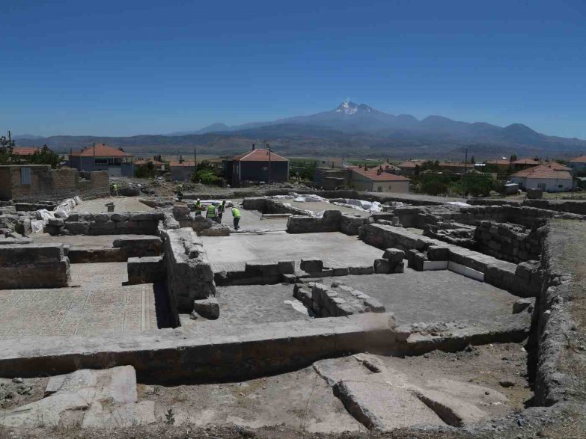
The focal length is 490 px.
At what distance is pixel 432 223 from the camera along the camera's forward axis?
21.3 meters

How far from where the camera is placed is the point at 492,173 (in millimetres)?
79421

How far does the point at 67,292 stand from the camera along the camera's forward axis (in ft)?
35.8

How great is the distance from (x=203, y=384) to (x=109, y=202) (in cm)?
2520

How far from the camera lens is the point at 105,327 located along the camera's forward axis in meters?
8.90

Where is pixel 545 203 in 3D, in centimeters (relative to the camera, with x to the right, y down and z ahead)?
(1226, -76, 2408)

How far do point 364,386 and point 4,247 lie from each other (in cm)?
959

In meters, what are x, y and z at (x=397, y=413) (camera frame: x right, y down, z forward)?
(0.97, 1.79, 4.55)

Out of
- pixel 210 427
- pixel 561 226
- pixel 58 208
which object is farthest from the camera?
pixel 58 208

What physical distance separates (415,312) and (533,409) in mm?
4770

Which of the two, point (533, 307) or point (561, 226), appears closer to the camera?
point (533, 307)

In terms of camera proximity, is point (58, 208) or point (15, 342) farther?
point (58, 208)

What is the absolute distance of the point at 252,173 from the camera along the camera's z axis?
185 feet

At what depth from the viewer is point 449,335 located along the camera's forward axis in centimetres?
692

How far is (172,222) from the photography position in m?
15.8

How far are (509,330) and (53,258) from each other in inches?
379

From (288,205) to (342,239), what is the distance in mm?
8953

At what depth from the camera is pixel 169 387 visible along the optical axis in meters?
5.52

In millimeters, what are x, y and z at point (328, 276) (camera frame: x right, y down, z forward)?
(828, 1314, 11357)

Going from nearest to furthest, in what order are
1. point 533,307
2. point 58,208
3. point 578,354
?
point 578,354, point 533,307, point 58,208

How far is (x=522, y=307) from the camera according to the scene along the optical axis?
8.59 m

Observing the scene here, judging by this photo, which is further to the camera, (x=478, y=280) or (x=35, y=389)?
(x=478, y=280)

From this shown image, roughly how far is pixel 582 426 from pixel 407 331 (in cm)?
300
